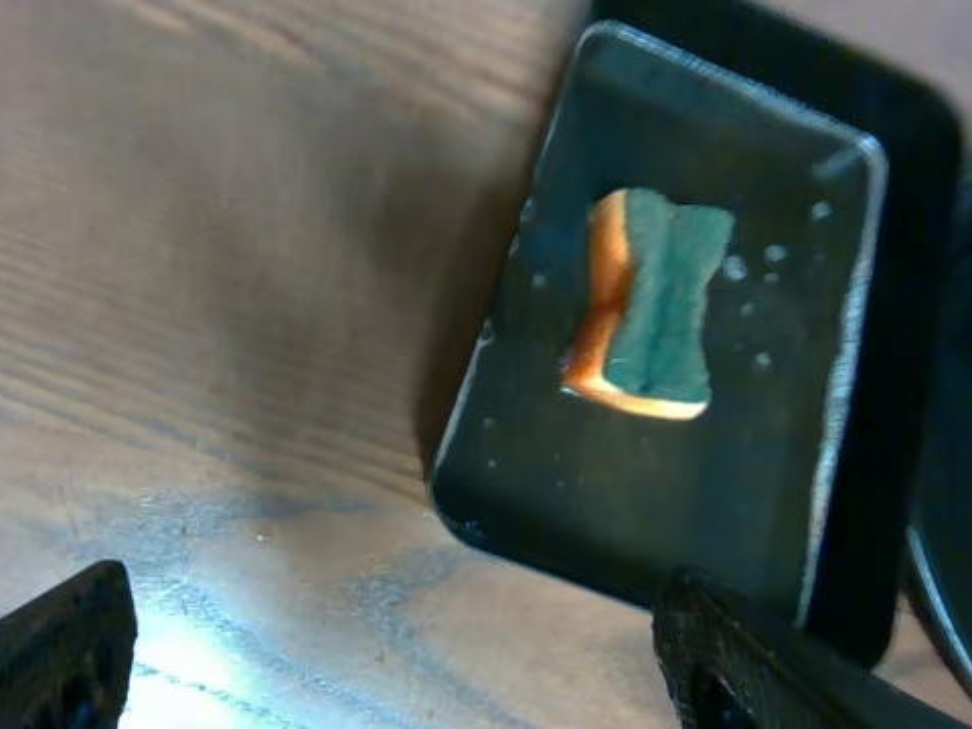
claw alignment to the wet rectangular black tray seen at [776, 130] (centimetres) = 18.9 right, then 3.4 up
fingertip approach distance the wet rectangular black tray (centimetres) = 27.4
